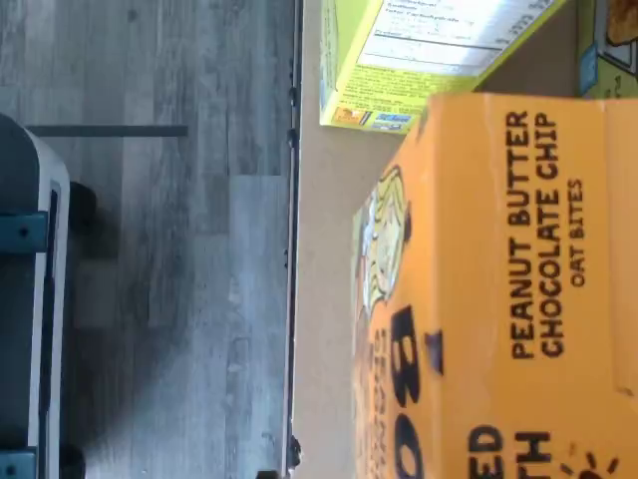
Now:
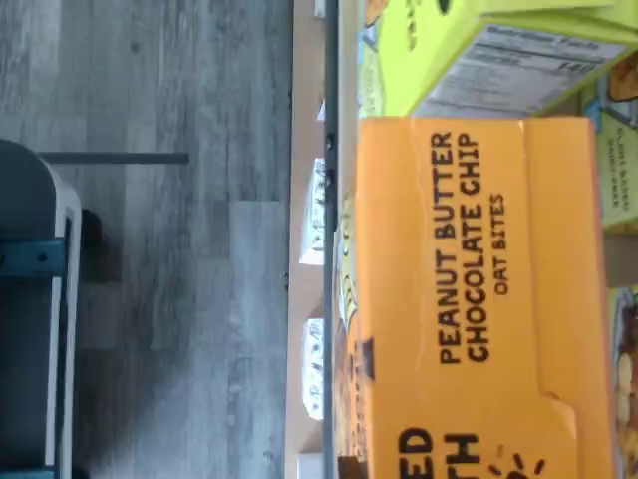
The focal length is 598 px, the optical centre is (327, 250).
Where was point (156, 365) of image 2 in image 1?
[153, 343]
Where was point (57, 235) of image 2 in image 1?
[40, 208]
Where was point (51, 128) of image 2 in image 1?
[47, 100]
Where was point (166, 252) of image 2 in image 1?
[164, 228]
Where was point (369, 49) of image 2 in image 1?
out of view
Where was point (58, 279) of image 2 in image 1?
[42, 255]
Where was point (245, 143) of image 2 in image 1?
[246, 115]
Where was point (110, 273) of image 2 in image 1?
[106, 249]
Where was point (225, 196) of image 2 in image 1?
[225, 170]
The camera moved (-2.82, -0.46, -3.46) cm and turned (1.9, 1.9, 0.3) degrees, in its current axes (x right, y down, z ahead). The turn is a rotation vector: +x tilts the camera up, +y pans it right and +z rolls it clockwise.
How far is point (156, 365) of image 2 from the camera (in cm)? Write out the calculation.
Match in image 1: (153, 343)
Lens distortion: small
With the camera's turn undone = (153, 343) rotated by (-1.9, -1.9, -0.3) degrees = (131, 365)
Disparity in x = 131 - 156 = -25 px
Pixels from centre = 131 - 327 = -196 px
Depth = (focal length × move right - pixels from centre × move ahead) / disparity = (598 × (-2.82) - (-196) × (-3.46)) / (-25) = (-1686.36 - 678.16) / (-25) = -2364.52 / (-25) = 94.6 cm
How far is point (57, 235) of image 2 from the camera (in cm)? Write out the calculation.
Match in image 1: (40, 208)
Lens distortion: small
With the camera's turn undone = (40, 208) rotated by (-1.9, -1.9, -0.3) degrees = (16, 229)
Disparity in x = 16 - 57 = -41 px
Pixels from centre = 16 - 327 = -311 px
Depth = (focal length × move right - pixels from centre × move ahead) / disparity = (598 × (-2.82) - (-311) × (-3.46)) / (-41) = (-1686.36 - 1076.06) / (-41) = -2762.42 / (-41) = 67.4 cm
